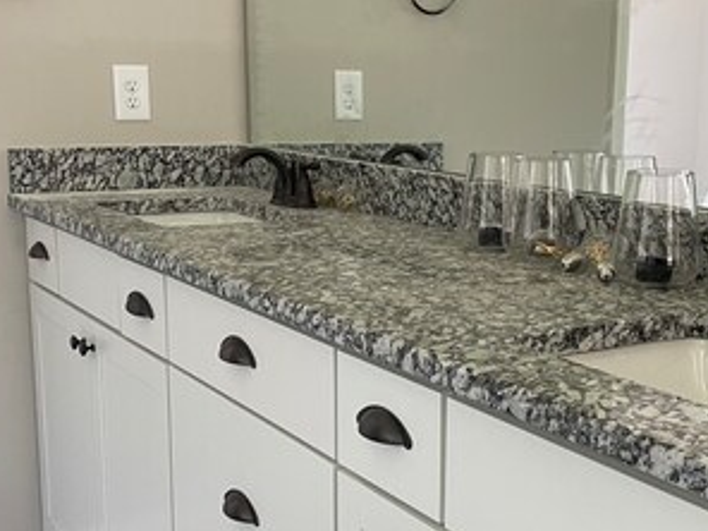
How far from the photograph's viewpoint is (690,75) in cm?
177

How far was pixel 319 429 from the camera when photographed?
1.43 metres

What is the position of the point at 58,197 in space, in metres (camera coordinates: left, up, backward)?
(0.66, 0.15, -2.63)

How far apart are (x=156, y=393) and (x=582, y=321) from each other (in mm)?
927

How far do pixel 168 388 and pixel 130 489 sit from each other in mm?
315

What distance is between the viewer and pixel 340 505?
139 centimetres

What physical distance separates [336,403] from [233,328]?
1.06 feet

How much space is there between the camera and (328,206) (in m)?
2.54

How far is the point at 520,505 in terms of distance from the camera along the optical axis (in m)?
1.05

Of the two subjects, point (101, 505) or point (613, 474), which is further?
point (101, 505)

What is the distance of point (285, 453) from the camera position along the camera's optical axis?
152 centimetres

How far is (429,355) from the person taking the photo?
1148mm

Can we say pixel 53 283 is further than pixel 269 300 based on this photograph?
Yes

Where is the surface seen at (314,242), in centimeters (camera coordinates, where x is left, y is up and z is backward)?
(7, 4, -200)

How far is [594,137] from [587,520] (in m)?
1.09

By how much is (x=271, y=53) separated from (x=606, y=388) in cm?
195

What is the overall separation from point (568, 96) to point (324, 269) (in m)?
0.61

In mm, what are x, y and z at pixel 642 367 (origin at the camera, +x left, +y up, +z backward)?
(-336, -118, -1286)

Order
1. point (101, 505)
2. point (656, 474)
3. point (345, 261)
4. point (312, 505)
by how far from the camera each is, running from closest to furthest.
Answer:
point (656, 474) → point (312, 505) → point (345, 261) → point (101, 505)

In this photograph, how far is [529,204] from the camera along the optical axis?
71.9 inches

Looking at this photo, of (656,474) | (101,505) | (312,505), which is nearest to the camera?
(656,474)

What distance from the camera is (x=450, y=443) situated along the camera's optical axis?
1.15 meters
